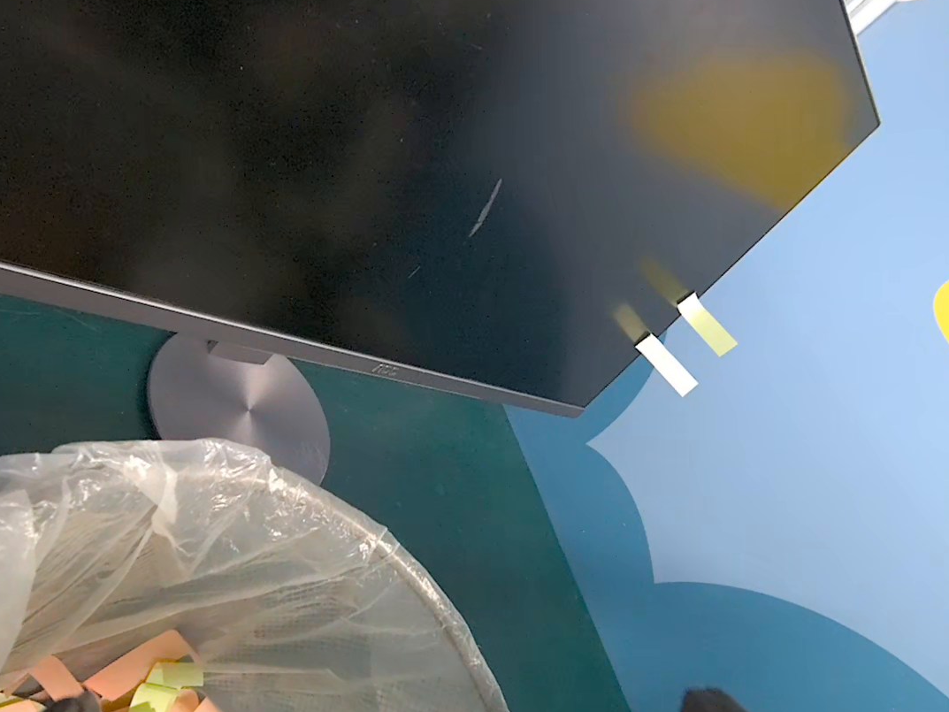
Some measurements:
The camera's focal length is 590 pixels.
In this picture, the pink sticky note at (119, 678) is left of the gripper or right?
left

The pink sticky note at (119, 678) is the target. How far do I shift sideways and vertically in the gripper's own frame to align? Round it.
left: 0.13 m; down: 0.16 m

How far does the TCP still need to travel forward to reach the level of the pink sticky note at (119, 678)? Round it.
0.12 m

